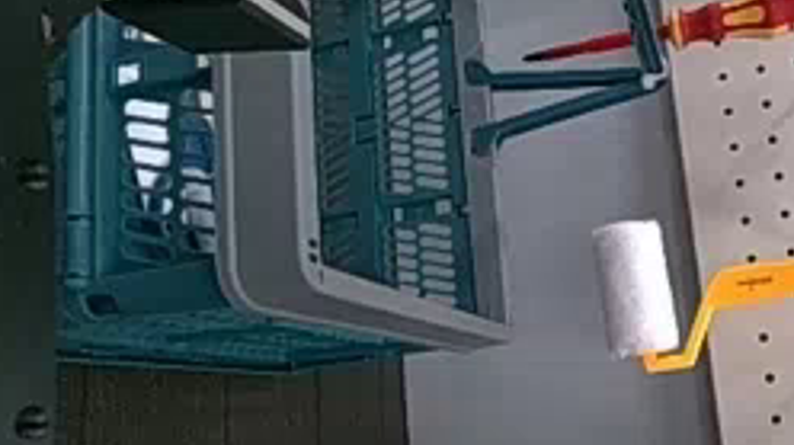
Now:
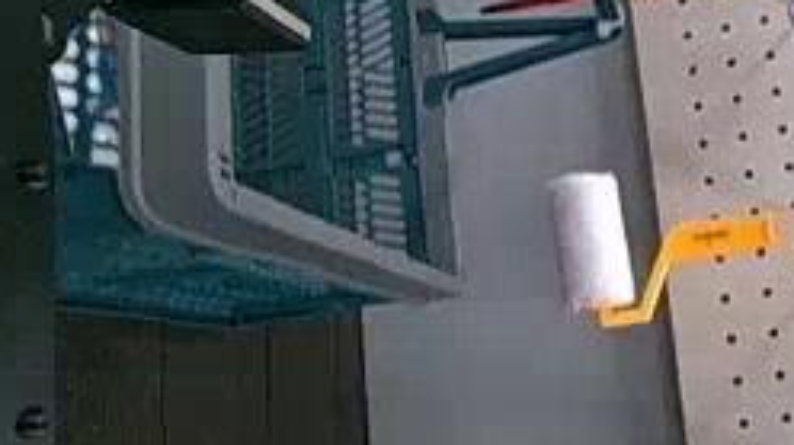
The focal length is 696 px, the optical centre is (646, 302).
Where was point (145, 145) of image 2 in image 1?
[240, 235]
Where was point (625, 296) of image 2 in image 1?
[670, 342]
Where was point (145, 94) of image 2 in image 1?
[239, 183]
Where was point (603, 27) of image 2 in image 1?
[648, 79]
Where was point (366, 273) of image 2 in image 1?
[426, 331]
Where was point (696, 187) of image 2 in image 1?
[733, 227]
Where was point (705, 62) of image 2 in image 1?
[741, 103]
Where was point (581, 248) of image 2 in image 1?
[627, 295]
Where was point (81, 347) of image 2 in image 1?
[154, 400]
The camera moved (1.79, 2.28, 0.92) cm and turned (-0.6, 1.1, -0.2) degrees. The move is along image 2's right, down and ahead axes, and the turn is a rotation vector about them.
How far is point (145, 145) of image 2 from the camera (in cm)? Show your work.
Same point in image 1: (240, 235)
Lens distortion: small
Without the rotation = (240, 235) rotated by (0.6, -1.1, 0.2) degrees = (222, 225)
Disparity in y = 225 - 145 = 80 px
Pixels from centre = 225 - 302 = -77 px
Depth = (focal length * move down - pixels from centre * move ahead) / disparity = (696 * 2.28 - (-77) * 0.92) / 80 = (1586.88 - (-70.84)) / 80 = 1657.72 / 80 = 20.7 cm
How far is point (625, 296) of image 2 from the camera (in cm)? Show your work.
Same point in image 1: (670, 342)
Lens distortion: small
Without the rotation = (670, 342) rotated by (0.6, -1.1, 0.2) degrees = (656, 335)
Disparity in y = 335 - 296 = 39 px
Pixels from centre = 335 - 302 = 33 px
Depth = (focal length * move down - pixels from centre * move ahead) / disparity = (696 * 2.28 - 33 * 0.92) / 39 = (1586.88 - 30.36) / 39 = 1556.52 / 39 = 39.9 cm
